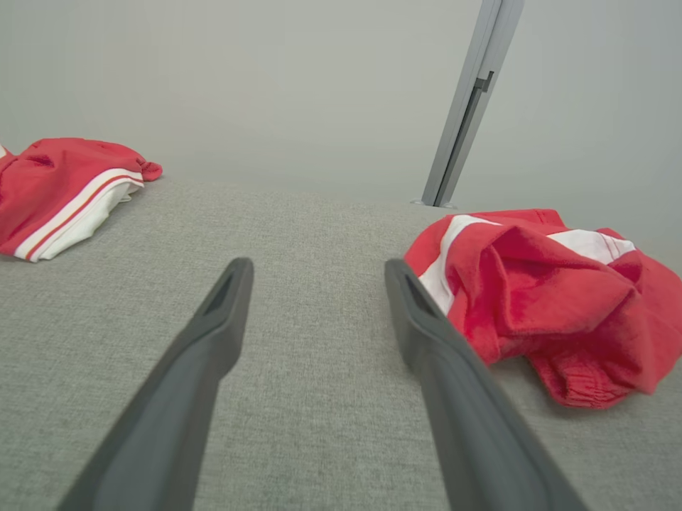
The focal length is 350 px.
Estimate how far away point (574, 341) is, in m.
0.195
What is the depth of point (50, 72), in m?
0.623
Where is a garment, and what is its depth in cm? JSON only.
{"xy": [555, 297], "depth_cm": 18.9}
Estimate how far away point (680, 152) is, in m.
0.662
